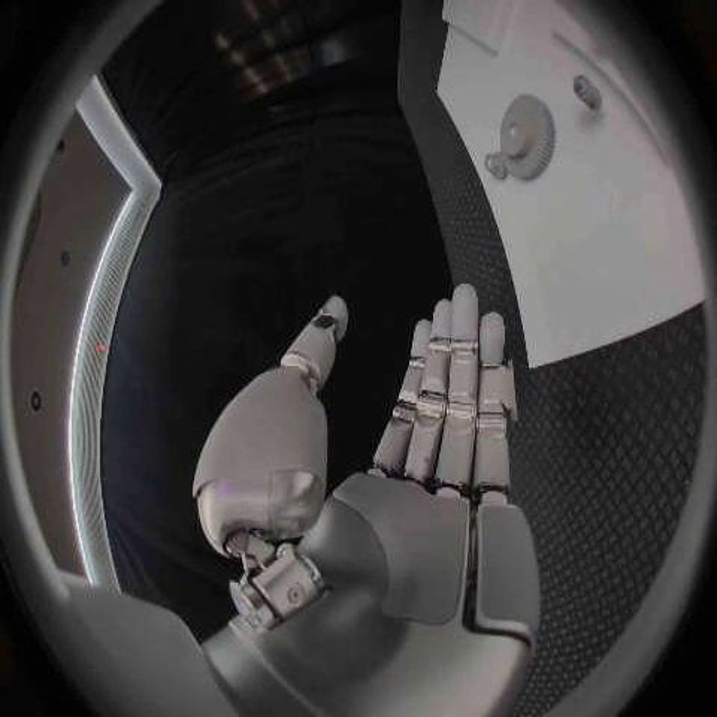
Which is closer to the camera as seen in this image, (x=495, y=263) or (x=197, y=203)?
(x=495, y=263)

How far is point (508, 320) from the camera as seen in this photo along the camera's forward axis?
0.17 metres

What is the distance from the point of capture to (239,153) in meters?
0.80

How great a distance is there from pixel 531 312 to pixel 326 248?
0.64 m

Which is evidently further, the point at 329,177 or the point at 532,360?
the point at 329,177

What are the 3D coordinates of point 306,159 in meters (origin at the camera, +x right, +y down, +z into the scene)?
(-0.261, -0.767, 0.769)

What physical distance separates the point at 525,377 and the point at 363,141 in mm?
1121

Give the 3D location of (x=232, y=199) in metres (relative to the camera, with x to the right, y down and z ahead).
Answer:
(-0.604, -0.601, 0.722)

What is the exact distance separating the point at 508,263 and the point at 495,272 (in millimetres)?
23

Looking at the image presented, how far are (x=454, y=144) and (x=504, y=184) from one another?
0.13 m

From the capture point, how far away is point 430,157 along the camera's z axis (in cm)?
28.7

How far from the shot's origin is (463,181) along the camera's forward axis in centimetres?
21.1

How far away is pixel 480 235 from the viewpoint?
0.20 metres

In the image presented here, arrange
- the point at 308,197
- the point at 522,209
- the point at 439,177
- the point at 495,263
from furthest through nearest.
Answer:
the point at 308,197 > the point at 439,177 > the point at 495,263 > the point at 522,209

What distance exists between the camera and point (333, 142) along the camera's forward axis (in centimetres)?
79.7

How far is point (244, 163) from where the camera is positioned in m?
0.78

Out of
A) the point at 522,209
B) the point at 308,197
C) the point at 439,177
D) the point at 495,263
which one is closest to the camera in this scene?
the point at 522,209

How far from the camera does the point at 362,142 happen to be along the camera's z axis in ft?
2.63

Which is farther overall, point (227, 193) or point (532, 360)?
point (227, 193)

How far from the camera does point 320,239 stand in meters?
0.66

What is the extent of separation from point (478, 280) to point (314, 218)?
2.169ft

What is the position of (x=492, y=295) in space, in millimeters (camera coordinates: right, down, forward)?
(147, -59, 197)

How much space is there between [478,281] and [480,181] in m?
0.10
